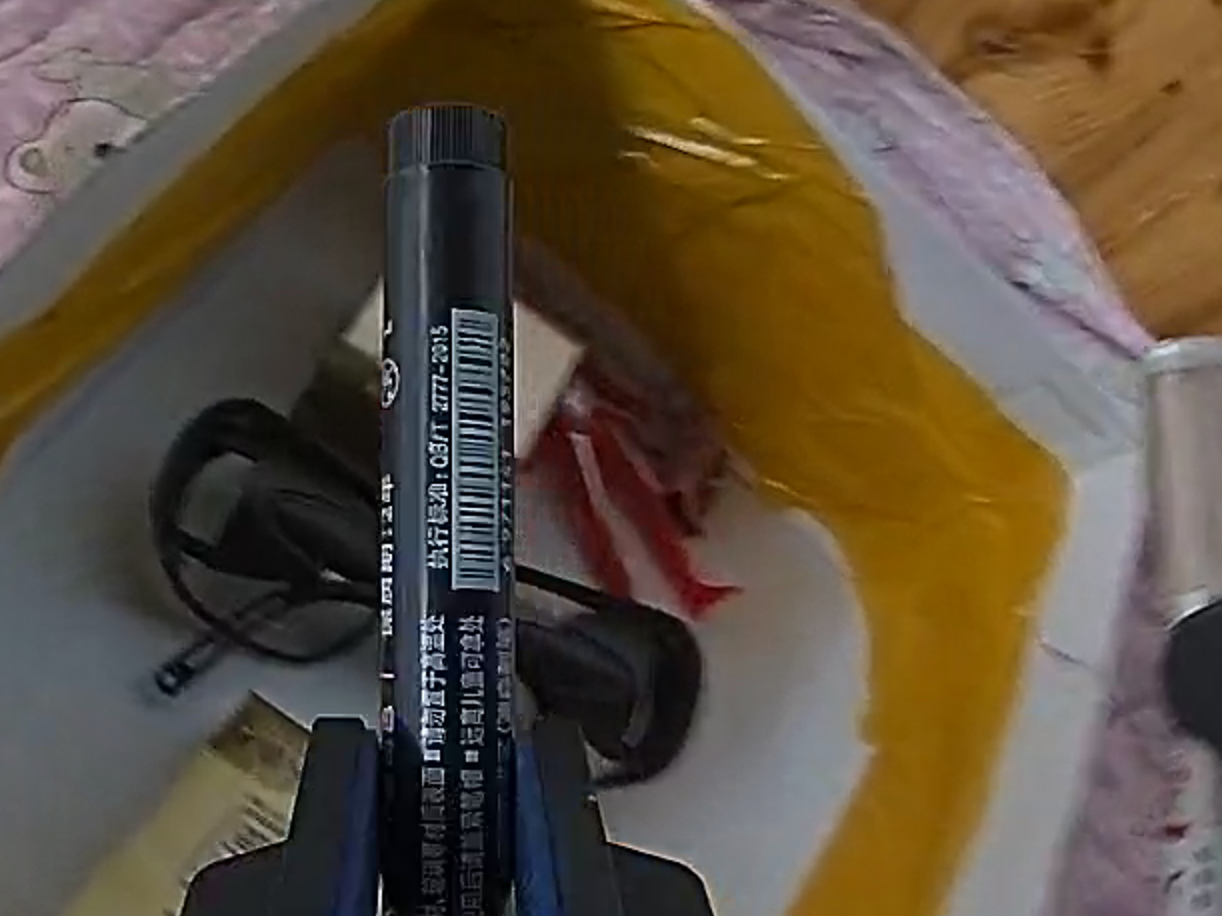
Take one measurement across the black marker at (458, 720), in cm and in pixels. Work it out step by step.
Actual size ≈ 1.3 cm
Opposite edges: (381, 720), (513, 720)
Size in pixels = 513 - 381 = 132 px
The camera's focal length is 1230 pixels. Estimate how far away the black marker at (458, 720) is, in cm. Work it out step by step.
Distance = focal length · actual size / size in pixels = 1230 · 1.3 / 132 = 12.1 cm
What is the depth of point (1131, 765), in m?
0.417
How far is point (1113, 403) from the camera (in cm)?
29.1
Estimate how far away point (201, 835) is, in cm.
24.2
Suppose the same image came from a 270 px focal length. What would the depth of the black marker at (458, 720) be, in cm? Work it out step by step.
Distance = focal length · actual size / size in pixels = 270 · 1.3 / 132 = 2.7 cm
